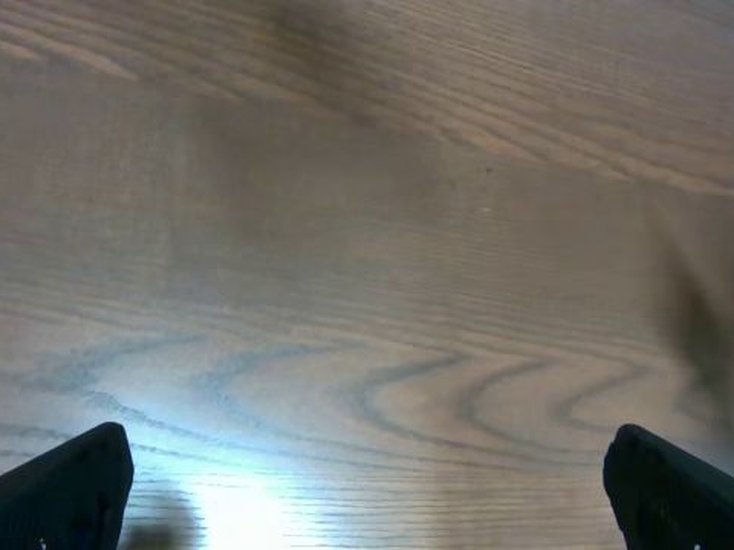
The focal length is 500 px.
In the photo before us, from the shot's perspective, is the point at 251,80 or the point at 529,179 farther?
the point at 529,179

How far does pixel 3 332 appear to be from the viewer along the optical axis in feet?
1.09

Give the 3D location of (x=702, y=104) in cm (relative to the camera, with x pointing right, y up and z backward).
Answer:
(35.4, 18.0, -51.9)

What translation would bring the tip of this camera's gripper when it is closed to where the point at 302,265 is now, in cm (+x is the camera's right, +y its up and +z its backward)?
(-5.0, 4.2, -29.6)

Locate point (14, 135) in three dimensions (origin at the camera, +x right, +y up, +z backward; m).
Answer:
(-0.243, 0.096, -0.339)

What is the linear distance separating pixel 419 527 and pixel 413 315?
0.18 metres

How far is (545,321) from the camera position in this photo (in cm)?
45.2

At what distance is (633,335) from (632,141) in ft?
0.63

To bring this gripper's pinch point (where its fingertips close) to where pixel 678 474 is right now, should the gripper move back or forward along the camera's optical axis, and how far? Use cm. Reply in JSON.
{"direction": "back", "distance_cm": 2.1}

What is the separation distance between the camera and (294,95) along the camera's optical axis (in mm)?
395

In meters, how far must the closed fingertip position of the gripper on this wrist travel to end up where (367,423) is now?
0.32

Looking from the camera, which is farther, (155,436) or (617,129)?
(617,129)

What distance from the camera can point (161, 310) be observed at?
36.1 cm

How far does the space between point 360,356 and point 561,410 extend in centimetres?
20.0

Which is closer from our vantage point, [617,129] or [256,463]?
[256,463]

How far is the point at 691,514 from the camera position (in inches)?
2.80

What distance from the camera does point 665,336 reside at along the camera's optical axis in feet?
1.61

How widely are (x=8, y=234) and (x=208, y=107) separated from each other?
0.538ft

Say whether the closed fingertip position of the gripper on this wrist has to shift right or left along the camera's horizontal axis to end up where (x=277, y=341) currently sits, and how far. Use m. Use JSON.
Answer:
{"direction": "left", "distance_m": 0.068}

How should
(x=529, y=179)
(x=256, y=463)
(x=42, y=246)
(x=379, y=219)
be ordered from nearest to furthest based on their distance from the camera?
(x=42, y=246)
(x=256, y=463)
(x=379, y=219)
(x=529, y=179)

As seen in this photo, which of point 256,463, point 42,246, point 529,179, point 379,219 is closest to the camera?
point 42,246

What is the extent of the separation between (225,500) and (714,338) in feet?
1.63

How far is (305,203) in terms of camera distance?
1.292ft

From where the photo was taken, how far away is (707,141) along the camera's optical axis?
519 millimetres

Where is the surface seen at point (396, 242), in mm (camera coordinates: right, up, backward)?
(25, 27, -415)

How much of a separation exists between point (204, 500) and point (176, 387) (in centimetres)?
8.6

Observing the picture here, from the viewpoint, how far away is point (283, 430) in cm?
38.2
